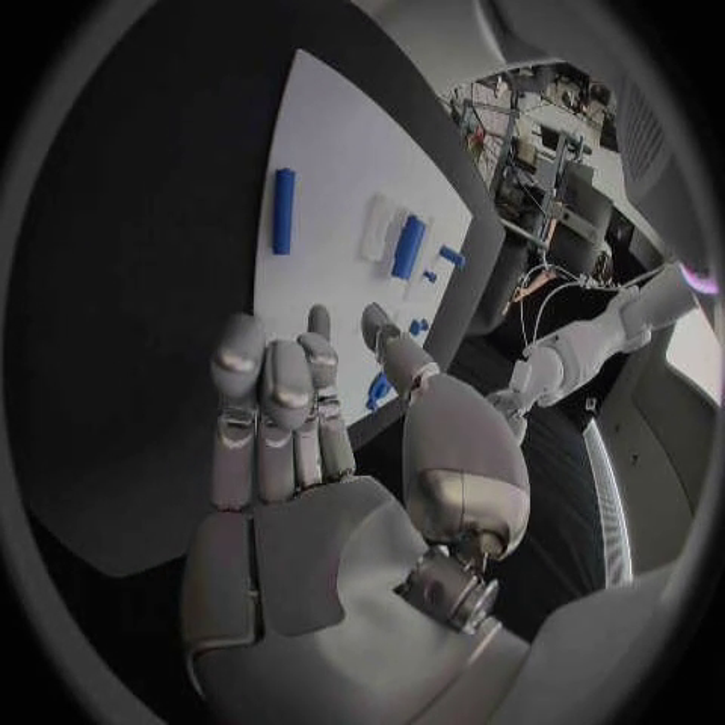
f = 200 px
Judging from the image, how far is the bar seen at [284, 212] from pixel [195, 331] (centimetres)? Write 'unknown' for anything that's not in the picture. approx. 10.6 cm
